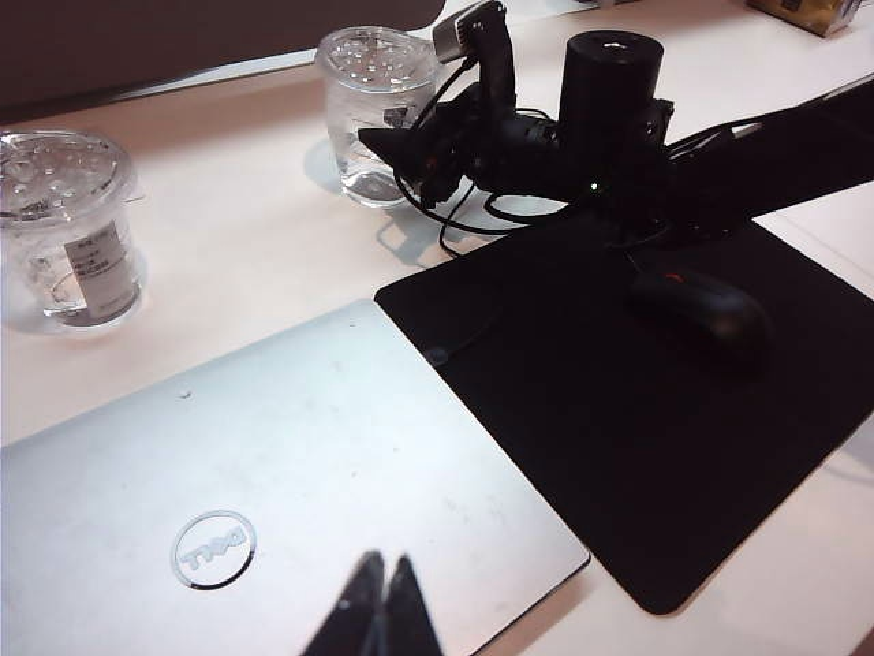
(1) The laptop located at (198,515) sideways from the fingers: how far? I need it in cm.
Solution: 12.3cm to the left
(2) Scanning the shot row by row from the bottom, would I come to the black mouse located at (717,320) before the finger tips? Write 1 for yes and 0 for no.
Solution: 0
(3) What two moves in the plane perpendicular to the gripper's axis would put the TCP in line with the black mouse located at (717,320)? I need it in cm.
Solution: 20.2cm to the right; 13.5cm down
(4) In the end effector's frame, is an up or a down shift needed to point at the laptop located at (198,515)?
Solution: down
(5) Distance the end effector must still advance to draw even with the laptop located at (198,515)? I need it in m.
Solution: about 0.172m
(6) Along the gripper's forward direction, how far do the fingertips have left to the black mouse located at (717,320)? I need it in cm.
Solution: about 33.7cm
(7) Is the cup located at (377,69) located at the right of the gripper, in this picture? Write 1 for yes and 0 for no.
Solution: 0
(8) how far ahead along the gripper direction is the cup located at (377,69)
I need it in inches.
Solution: about 17.0in
